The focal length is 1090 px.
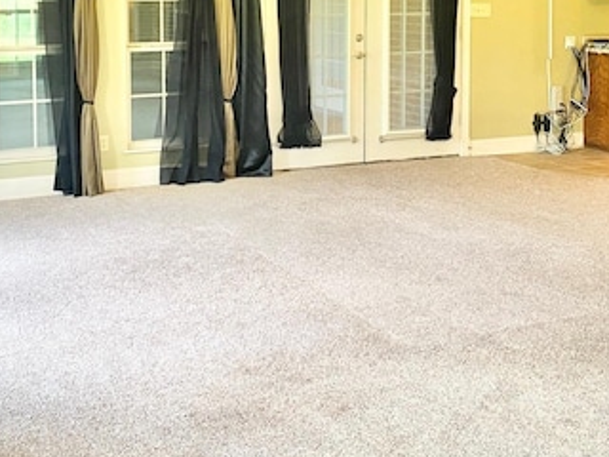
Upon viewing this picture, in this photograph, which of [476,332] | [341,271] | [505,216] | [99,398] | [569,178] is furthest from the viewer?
[569,178]

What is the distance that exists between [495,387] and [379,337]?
27.0 inches

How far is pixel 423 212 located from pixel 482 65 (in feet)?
8.84

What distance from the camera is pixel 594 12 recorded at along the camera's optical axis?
9770 millimetres

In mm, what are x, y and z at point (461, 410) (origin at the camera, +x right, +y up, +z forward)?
(532, -618, 3797)

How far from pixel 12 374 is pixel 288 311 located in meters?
1.34

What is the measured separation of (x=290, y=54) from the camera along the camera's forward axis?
8.45 m

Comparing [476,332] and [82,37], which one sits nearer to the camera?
[476,332]

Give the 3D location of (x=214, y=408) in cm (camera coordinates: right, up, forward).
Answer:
(-31, -62, 379)

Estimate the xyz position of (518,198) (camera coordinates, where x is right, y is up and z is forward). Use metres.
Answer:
(1.46, 0.20, 7.60)

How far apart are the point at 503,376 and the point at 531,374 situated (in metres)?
0.11

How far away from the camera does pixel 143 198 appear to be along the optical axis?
24.7ft

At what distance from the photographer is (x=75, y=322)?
474 centimetres

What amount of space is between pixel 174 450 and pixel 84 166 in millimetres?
4460

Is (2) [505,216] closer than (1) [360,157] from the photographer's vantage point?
Yes

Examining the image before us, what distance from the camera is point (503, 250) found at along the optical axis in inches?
241

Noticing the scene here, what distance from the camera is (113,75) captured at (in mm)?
7800

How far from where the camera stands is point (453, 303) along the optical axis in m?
5.06

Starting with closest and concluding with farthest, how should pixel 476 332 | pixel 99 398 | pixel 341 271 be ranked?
pixel 99 398 < pixel 476 332 < pixel 341 271

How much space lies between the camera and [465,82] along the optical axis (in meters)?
9.32

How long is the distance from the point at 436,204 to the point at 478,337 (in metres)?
2.87

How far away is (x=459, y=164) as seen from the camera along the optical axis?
9.01m

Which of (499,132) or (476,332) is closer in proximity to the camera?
(476,332)
